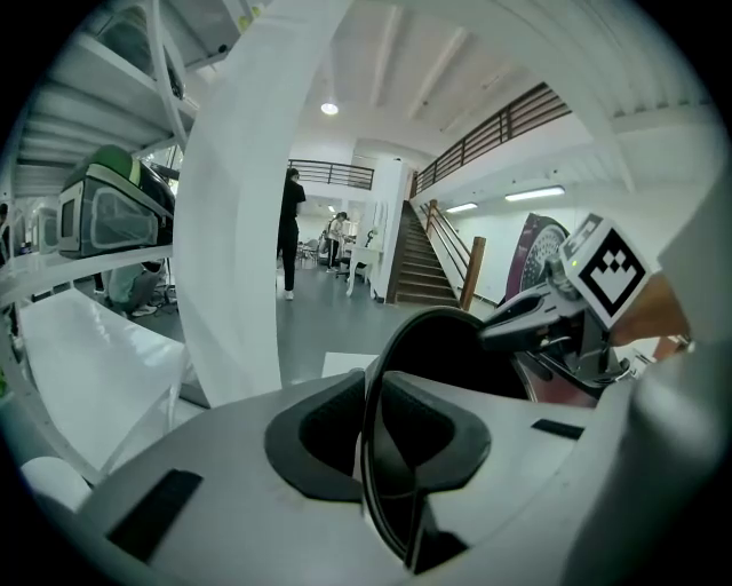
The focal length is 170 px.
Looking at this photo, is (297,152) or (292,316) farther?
(297,152)

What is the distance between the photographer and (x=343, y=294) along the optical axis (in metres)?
2.716

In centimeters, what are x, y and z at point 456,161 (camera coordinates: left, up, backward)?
(-202.8, 300.3, -323.3)

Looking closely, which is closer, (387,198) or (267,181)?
(267,181)

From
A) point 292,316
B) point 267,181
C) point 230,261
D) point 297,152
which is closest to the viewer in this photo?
point 230,261

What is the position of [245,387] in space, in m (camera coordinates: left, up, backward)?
(0.387, -0.303, -0.425)

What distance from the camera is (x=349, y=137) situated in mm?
4545

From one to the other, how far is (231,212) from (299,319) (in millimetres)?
1620

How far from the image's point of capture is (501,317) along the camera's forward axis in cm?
19.4

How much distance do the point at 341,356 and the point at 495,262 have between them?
13.318ft

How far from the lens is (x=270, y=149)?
37.1 centimetres

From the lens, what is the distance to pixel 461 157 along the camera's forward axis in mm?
3034

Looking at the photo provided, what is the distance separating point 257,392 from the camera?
0.489m

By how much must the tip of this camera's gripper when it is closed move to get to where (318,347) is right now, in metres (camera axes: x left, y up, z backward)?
(0.450, -0.438, -1.297)

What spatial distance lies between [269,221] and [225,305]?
0.287 meters

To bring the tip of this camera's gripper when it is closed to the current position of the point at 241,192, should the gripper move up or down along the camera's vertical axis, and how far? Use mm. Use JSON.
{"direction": "up", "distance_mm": 288}

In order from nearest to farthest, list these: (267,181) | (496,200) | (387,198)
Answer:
(267,181) < (387,198) < (496,200)

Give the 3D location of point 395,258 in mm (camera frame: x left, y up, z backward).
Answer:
(-353, 453, -2386)

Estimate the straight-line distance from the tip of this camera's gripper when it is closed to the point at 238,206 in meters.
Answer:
0.463

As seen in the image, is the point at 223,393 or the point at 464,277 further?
the point at 464,277

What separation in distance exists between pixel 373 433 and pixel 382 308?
2.319 meters

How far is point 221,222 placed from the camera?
305 mm

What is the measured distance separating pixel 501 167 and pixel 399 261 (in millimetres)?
2321

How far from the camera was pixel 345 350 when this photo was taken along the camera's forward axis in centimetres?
143.4

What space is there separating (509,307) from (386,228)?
2.523m

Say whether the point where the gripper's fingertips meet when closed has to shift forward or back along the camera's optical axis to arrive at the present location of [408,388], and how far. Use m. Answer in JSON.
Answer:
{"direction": "back", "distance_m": 0.025}

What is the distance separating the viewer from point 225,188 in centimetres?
28.4
